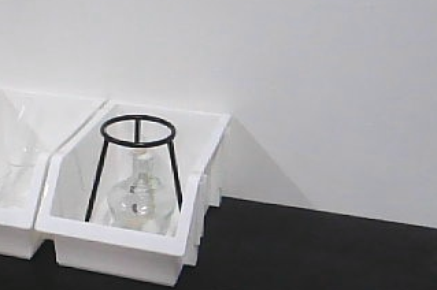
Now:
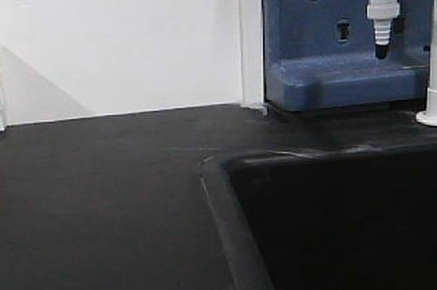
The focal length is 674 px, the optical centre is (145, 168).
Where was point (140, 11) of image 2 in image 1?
[397, 118]
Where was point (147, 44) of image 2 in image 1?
[394, 152]
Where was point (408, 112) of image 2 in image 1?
out of view
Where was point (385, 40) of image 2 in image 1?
out of view
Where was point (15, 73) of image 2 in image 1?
[244, 149]
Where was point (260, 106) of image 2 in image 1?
out of view
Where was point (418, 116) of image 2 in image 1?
out of view
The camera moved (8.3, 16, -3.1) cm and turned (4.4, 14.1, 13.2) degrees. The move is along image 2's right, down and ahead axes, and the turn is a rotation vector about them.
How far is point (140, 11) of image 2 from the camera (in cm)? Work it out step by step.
Match in image 1: (397, 118)
Lens distortion: small
Without the rotation = (397, 118) rotated by (-4.4, -14.1, -13.2) degrees = (210, 137)
Disparity in y = 137 - 11 = 126 px
Pixels from centre = 137 - 168 = -31 px
Depth = (focal length * move down - pixels from centre * move ahead) / disparity = (674 * 16 - (-31) * (-3.1)) / 126 = (10784 - 96.1) / 126 = 10687.9 / 126 = 84.8 cm
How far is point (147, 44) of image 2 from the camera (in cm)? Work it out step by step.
Match in image 1: (394, 152)
Lens distortion: small
Without the rotation = (394, 152) rotated by (-4.4, -14.1, -13.2) degrees = (215, 168)
Disparity in y = 168 - 44 = 124 px
Pixels from centre = 168 - 168 = 0 px
Depth = (focal length * move down - pixels from centre * move ahead) / disparity = (674 * 16 - 0 * (-3.1)) / 124 = (10784 - 0) / 124 = 10784 / 124 = 87.0 cm
